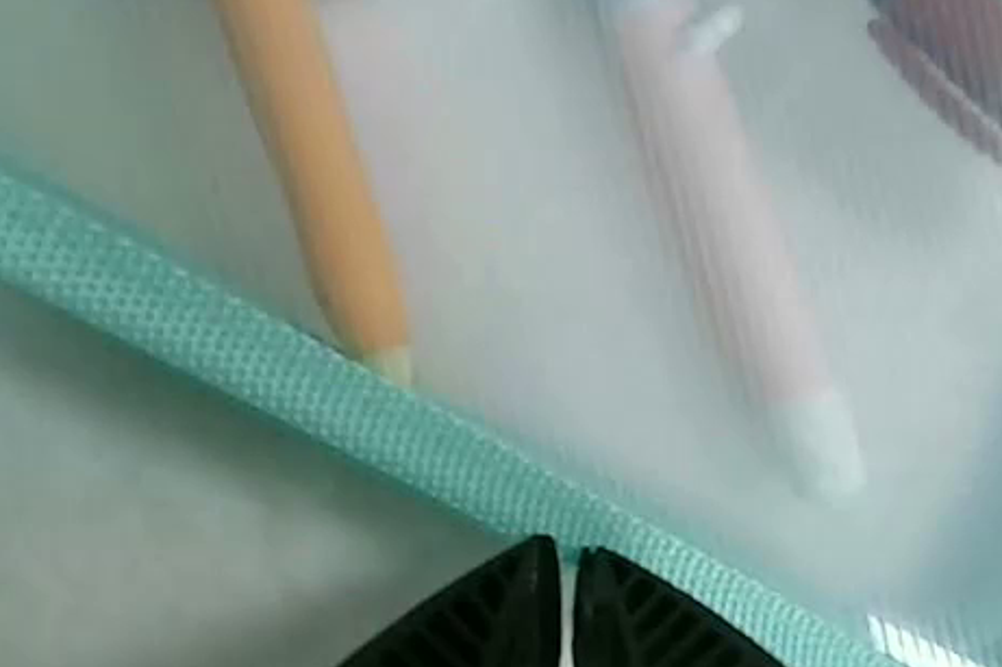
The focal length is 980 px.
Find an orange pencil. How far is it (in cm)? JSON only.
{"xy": [322, 181], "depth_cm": 15.1}
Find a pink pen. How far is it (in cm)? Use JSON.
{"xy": [724, 227], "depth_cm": 16.8}
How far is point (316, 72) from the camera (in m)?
0.148
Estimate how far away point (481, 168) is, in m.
0.157
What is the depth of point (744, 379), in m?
0.170
